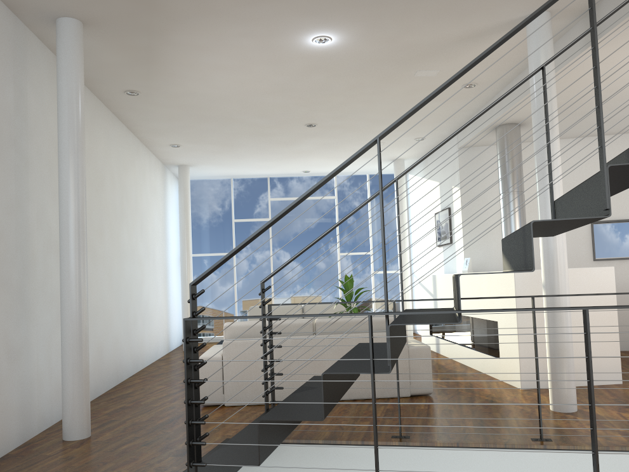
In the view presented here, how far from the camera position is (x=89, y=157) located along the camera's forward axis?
4.38 meters

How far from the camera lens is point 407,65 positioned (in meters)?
4.23

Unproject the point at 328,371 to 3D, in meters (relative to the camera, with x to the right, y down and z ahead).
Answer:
(0.05, 0.49, 2.01)

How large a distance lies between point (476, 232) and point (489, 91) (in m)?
1.66

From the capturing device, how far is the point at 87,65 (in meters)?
3.98

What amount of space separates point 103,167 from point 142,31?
5.17 ft

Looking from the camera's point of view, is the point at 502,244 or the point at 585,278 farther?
the point at 585,278

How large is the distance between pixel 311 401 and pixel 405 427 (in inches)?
40.2

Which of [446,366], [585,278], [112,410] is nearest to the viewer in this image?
[112,410]

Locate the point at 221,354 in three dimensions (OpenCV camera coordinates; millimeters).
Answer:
(-642, 822, 3874)

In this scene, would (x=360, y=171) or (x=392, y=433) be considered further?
(x=360, y=171)

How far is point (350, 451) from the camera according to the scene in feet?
9.39

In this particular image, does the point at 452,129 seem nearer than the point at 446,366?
No

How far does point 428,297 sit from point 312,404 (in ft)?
14.2

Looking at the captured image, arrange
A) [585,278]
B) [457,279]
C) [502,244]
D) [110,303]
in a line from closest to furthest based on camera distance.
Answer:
[457,279], [502,244], [585,278], [110,303]

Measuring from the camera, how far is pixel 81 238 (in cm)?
321

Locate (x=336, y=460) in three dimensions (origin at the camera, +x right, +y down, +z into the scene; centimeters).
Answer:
(11, 116, 287)

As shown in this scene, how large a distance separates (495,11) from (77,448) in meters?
3.44

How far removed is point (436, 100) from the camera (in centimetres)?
511

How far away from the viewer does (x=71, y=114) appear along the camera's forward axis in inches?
127

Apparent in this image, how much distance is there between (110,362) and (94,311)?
1.86 feet

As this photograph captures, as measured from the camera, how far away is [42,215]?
3462mm

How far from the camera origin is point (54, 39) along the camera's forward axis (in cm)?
355
